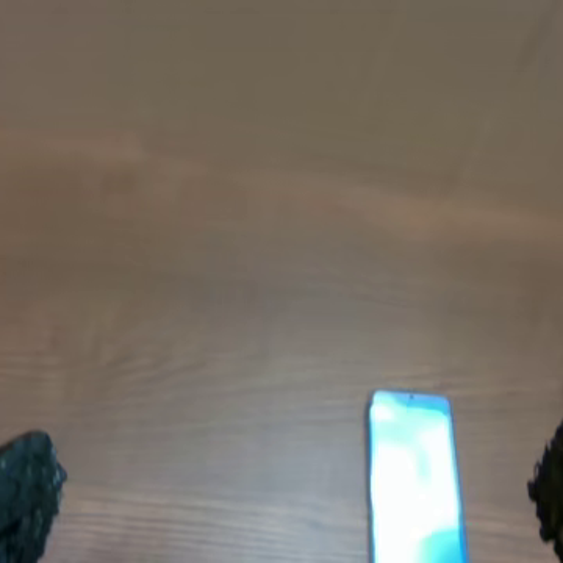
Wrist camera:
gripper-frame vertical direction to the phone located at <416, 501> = Down.
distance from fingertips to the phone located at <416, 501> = 36.1 cm.
